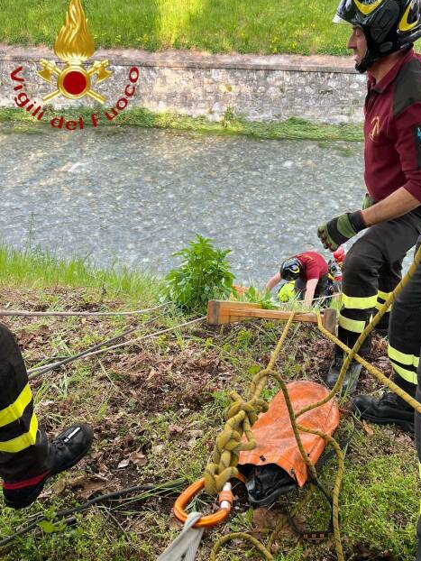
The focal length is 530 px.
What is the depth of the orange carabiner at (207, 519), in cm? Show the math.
Opposite edges: (174, 502), (233, 502)
Real span ≈ 14.6 cm
Apparent span = 233 - 174 = 59 px
Distance = focal length × real span / apparent span = 530 × 14.6 / 59 = 131.2 cm
